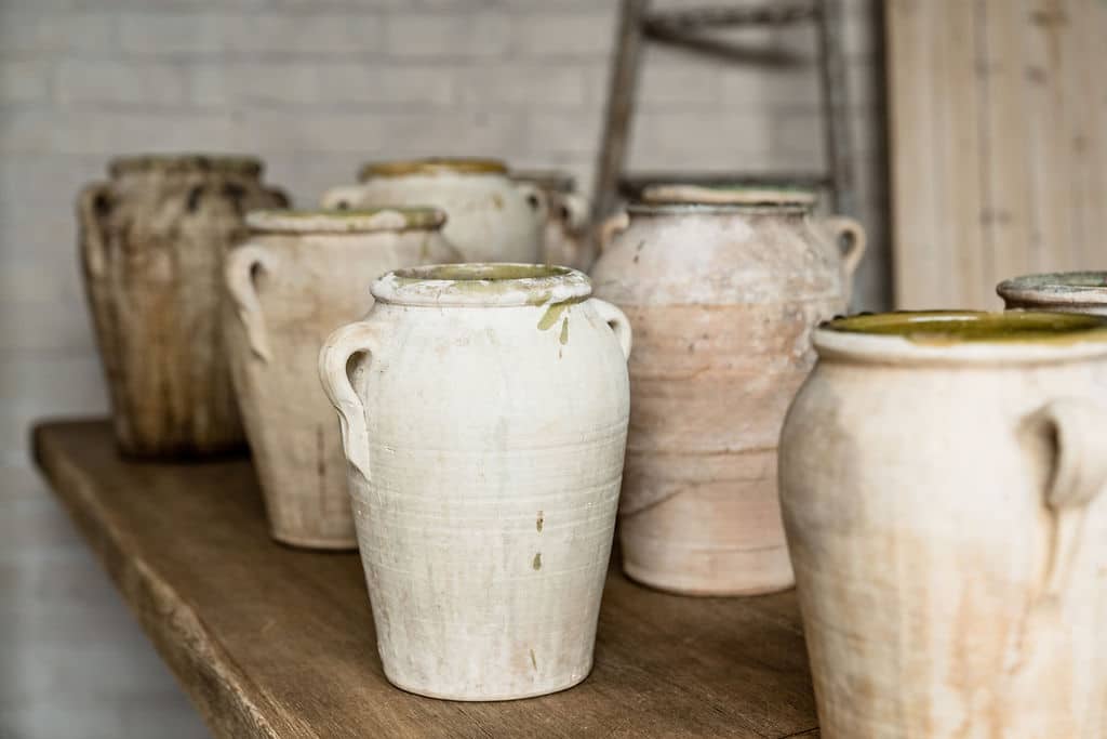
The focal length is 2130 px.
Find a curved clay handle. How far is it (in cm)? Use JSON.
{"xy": [346, 390], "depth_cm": 175.9}
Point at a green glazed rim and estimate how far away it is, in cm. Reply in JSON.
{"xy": [346, 221], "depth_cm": 217.4}
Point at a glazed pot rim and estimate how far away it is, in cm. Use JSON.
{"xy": [482, 286], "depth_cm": 175.3}
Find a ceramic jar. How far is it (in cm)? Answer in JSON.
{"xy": [482, 471], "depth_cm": 173.7}
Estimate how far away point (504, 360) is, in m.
1.738
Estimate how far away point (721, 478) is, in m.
2.051
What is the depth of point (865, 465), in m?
1.507
